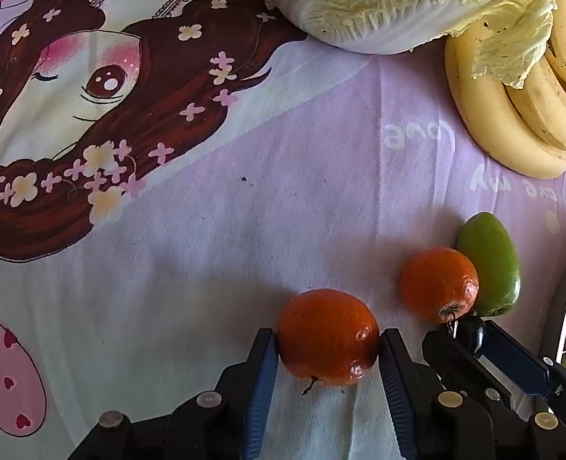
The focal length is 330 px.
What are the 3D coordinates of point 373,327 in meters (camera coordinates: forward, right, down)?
(0.113, 0.033, 0.036)

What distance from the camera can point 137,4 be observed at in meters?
0.144

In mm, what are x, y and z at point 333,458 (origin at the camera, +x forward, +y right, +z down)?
(129, 21, 109)

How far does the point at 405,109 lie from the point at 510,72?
0.068 m

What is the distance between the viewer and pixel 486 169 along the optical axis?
18.6 cm

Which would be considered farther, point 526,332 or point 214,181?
point 526,332

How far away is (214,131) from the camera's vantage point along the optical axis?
0.472ft

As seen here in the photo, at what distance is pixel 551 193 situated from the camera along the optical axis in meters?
0.202

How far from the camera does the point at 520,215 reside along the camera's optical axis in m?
0.184

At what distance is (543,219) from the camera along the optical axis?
18.9cm

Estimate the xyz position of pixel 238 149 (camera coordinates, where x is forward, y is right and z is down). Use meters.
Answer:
(0.145, -0.020, -0.036)

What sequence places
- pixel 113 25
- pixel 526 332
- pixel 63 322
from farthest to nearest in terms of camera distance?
pixel 526 332 → pixel 113 25 → pixel 63 322

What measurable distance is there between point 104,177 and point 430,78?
19.3 centimetres

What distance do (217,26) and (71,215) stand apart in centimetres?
12.1

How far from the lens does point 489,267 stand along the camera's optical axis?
0.142 meters

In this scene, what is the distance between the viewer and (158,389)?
0.391ft

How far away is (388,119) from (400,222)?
0.057m

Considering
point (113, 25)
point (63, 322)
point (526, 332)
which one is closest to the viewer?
point (63, 322)

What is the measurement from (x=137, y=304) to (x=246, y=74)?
0.391 feet

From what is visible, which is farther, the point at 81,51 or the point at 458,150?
the point at 458,150

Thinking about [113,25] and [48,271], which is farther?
[113,25]

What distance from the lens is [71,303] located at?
0.117 meters
